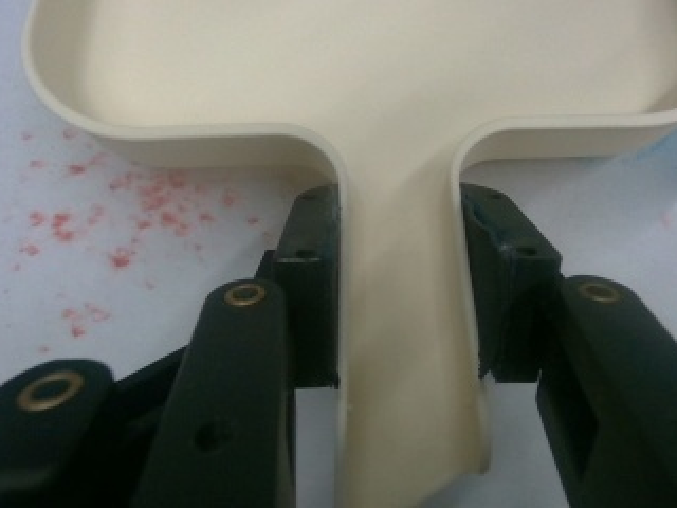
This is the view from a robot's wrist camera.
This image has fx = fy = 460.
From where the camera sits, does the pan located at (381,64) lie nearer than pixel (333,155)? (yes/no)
No.

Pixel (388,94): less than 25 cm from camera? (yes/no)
Yes.

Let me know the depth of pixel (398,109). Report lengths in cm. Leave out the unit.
11.8

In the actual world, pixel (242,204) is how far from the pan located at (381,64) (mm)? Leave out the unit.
54

